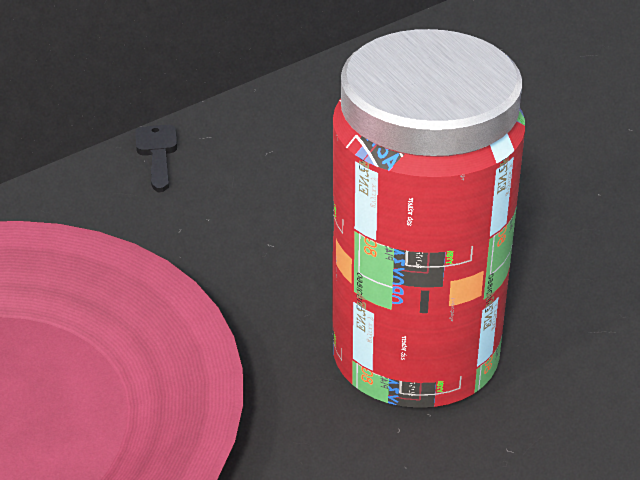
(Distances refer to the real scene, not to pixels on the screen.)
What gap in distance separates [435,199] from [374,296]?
5.5 cm

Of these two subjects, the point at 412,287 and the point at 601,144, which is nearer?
the point at 412,287

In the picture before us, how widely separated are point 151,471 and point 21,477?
0.168ft

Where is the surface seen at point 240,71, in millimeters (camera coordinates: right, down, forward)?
(-72, -153, 1214)

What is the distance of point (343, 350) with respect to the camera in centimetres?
54.2

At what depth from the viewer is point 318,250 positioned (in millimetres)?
622

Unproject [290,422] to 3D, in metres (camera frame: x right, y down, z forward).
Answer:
(-0.012, 0.073, 0.539)

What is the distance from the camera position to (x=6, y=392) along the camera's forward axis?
0.547m

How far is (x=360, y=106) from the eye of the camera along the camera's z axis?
0.464 meters

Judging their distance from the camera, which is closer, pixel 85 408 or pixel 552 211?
pixel 85 408

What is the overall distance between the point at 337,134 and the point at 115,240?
0.155m

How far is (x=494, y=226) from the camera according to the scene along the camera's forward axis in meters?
0.489

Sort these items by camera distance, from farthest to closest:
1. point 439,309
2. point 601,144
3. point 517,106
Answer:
1. point 601,144
2. point 439,309
3. point 517,106

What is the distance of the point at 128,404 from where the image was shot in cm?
54.1

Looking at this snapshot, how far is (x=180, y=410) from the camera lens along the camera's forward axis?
20.77 inches

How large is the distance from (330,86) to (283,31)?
0.506 metres

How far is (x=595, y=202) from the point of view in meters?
0.648

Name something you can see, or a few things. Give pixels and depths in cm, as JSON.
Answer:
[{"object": "key", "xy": [158, 148], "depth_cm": 67.8}]
